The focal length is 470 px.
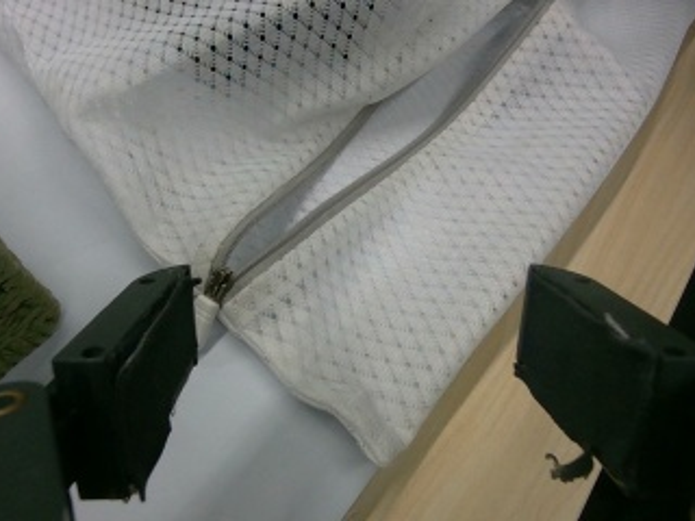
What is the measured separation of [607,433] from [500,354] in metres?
0.114

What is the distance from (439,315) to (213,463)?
0.299ft

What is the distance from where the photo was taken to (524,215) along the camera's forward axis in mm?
190

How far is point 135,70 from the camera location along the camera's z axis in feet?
0.553

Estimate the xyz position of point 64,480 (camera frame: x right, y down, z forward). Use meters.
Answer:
(-0.031, 0.024, 0.050)

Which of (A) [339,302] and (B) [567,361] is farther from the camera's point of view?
(A) [339,302]

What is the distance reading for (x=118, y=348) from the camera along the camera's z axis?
6.8cm

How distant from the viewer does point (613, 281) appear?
0.686 ft

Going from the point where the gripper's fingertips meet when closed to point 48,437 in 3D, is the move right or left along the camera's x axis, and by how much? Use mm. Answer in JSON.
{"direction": "left", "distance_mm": 40}

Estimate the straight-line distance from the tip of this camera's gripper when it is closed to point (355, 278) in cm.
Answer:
6.2

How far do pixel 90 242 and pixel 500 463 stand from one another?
172mm

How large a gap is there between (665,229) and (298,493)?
0.202 m

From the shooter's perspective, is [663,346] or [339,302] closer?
[663,346]

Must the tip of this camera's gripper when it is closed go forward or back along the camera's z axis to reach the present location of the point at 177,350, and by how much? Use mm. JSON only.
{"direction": "back", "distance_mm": 28}

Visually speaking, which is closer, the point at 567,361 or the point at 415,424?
the point at 567,361

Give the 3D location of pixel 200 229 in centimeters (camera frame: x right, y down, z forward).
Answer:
(-5.6, -1.2, 17.7)

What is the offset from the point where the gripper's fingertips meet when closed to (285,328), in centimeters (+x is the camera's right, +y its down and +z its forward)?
(-2.5, 1.6, 4.9)

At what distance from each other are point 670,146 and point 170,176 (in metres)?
0.250

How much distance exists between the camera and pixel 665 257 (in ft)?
0.717

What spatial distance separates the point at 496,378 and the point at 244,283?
3.96 inches

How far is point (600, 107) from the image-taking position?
21.7 centimetres

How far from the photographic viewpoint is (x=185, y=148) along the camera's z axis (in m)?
0.185

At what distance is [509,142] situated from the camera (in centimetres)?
21.2

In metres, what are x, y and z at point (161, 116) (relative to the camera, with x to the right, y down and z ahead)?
(-0.072, -0.056, 0.178)

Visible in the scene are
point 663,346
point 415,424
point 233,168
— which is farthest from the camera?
point 233,168

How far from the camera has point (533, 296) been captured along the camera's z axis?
3.66 inches

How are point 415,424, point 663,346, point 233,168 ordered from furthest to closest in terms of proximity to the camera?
point 233,168 → point 415,424 → point 663,346
